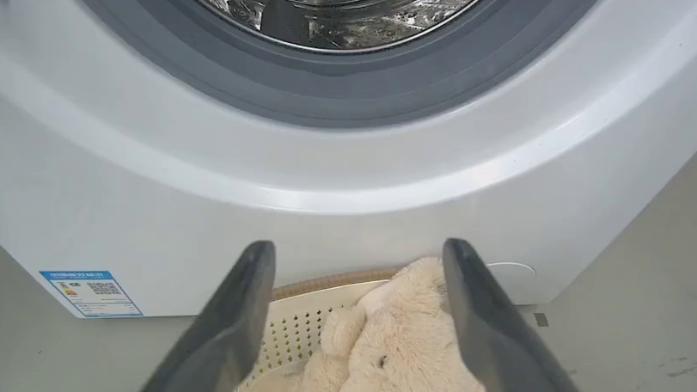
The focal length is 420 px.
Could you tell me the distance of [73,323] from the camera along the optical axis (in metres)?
0.530

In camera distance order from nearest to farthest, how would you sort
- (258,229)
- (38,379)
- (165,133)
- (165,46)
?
(165,46)
(165,133)
(258,229)
(38,379)

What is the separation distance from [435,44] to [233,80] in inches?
6.29

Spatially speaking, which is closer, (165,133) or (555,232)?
(165,133)

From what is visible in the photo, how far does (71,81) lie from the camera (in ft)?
0.946

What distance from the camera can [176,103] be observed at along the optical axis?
30.7cm

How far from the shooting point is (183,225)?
1.237 ft

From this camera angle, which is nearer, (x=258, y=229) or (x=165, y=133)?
(x=165, y=133)

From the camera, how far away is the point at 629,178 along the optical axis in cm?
35.5

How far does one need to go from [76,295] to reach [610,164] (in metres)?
0.549

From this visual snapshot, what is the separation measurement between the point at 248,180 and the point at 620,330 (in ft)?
1.817

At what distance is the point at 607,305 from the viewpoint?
589 mm

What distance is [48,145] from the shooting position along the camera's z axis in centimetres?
30.4

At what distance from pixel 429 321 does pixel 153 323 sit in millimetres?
369

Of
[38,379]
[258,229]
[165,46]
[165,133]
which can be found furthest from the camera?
[38,379]

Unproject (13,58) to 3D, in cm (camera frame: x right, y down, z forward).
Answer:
(-21.1, -8.6, 27.2)

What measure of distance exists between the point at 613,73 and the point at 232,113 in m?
0.278

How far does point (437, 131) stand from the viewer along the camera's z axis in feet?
1.095

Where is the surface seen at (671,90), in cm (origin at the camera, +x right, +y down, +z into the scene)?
(22.7, -7.5, 28.6)

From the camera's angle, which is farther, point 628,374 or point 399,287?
point 628,374

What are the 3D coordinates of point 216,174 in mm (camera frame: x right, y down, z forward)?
(-111, -17, 354)

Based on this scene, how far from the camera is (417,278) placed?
1.267 ft

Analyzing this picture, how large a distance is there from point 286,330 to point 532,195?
284 mm
